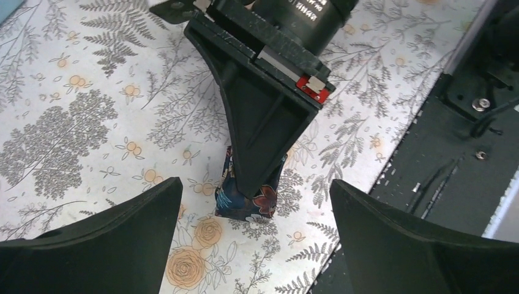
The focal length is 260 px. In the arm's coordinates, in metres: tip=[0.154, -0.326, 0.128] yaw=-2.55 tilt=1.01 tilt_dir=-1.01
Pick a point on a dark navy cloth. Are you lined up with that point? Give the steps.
Dark navy cloth: at (237, 207)
Where the gripper would land if lowered straight down: (255, 183)
Gap right in the image ≈ -0.013 m
Gap up in the image ≈ -0.018 m
Image right, in the arm's axes = (cos(yaw), sin(yaw)) = (cos(-2.55), sin(-2.55)) = (-0.830, -0.558)
Image up, in the arm's axes = (-sin(yaw), cos(yaw)) = (0.558, -0.830)
Move = gap right * image right + gap up * image up = -0.013 * (-0.830, -0.558) + (-0.018) * (0.558, -0.830) = (0.001, 0.022) m
New position = tip + move = (0.154, -0.326) + (0.001, 0.022) = (0.155, -0.304) m
Distance to move = sqrt(0.001^2 + 0.022^2) = 0.022 m
Lined up (within 0.02 m)? 0.022 >= 0.02, so no
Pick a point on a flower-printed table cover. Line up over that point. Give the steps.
Flower-printed table cover: at (114, 124)
Where the gripper would land if lowered straight down: (255, 183)
Gap right in the image ≈ -0.146 m
Gap up in the image ≈ 0.062 m
Image right, in the arm's axes = (cos(yaw), sin(yaw)) = (cos(-2.55), sin(-2.55)) = (-0.830, -0.558)
Image up, in the arm's axes = (-sin(yaw), cos(yaw)) = (0.558, -0.830)
Move = gap right * image right + gap up * image up = -0.146 * (-0.830, -0.558) + 0.062 * (0.558, -0.830) = (0.156, 0.030) m
New position = tip + move = (0.154, -0.326) + (0.156, 0.030) = (0.310, -0.296) m
Distance to move = sqrt(0.156^2 + 0.030^2) = 0.159 m
Lined up before moving (within 0.02 m)? 0.159 >= 0.02, so no
